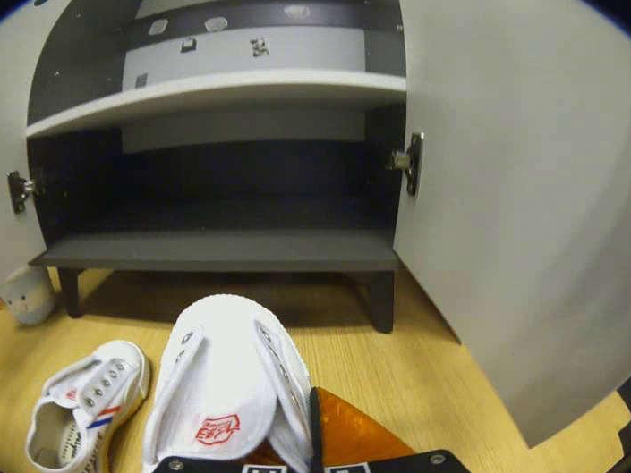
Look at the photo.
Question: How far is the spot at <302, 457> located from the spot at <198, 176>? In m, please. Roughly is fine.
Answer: around 0.59 meters

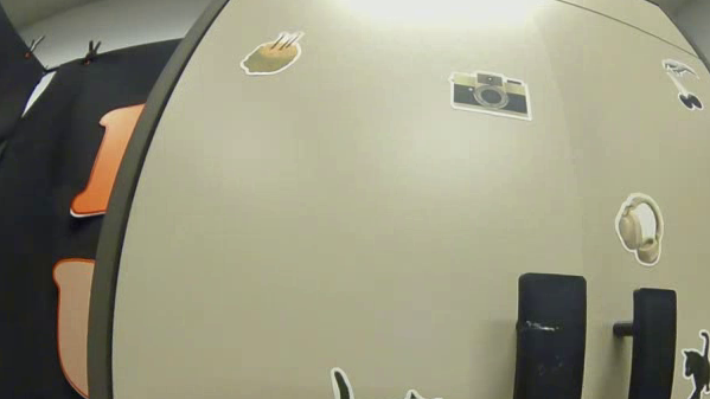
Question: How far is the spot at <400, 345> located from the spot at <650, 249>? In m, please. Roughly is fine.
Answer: around 0.17 meters

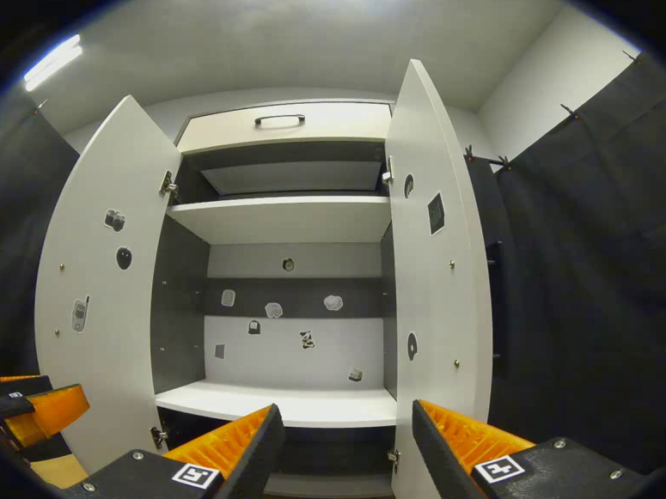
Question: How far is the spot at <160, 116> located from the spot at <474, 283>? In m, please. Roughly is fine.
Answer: around 2.45 meters

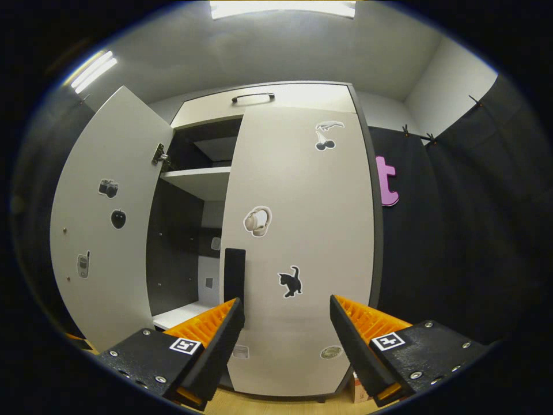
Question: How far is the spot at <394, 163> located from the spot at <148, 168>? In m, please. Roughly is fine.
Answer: around 1.02 meters

